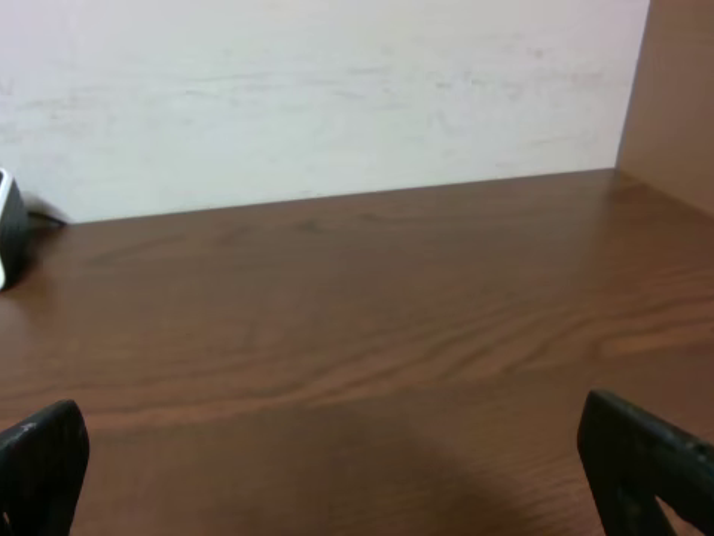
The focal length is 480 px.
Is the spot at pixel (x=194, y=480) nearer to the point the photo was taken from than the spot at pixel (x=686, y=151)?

Yep

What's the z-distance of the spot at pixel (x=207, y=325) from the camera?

~39.3 centimeters

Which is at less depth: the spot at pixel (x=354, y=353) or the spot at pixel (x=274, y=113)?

The spot at pixel (x=354, y=353)

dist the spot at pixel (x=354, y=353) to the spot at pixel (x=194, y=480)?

~14.4 centimeters

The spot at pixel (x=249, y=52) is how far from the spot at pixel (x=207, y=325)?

~31.0 centimeters

